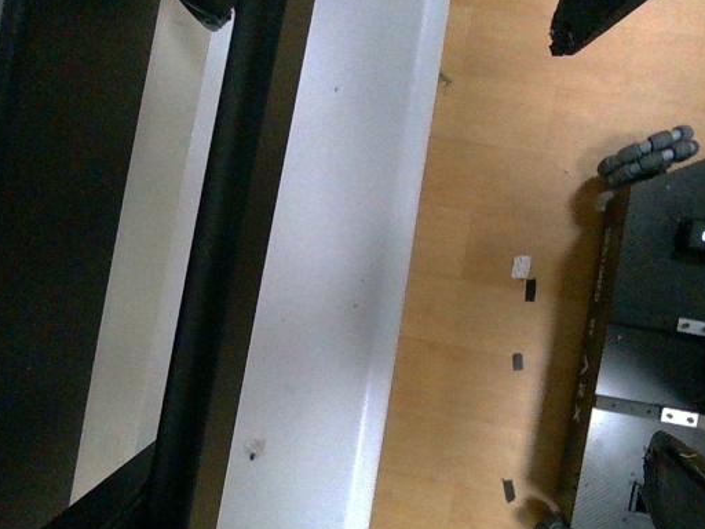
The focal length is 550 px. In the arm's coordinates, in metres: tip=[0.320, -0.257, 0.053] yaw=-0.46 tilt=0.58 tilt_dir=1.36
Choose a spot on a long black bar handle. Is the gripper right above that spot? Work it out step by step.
Long black bar handle: at (219, 329)
Spot straight below the gripper: (443, 341)
Gap right in the image ≈ -0.025 m
Gap up in the image ≈ 0.017 m
Image right, in the arm's axes = (cos(yaw), sin(yaw)) = (cos(-0.46), sin(-0.46)) = (0.896, -0.444)
Image up, in the arm's axes = (-sin(yaw), cos(yaw)) = (0.444, 0.896)
Move = gap right × image right + gap up × image up = -0.025 × (0.896, -0.444) + 0.017 × (0.444, 0.896) = (-0.015, 0.026) m
Goal = tip + move = (0.320, -0.257) + (-0.015, 0.026) = (0.305, -0.231) m
Distance to move = √((-0.015)² + 0.026²) = 0.030 m
Lined up (within 0.02 m)? 0.030 ≥ 0.02, so no
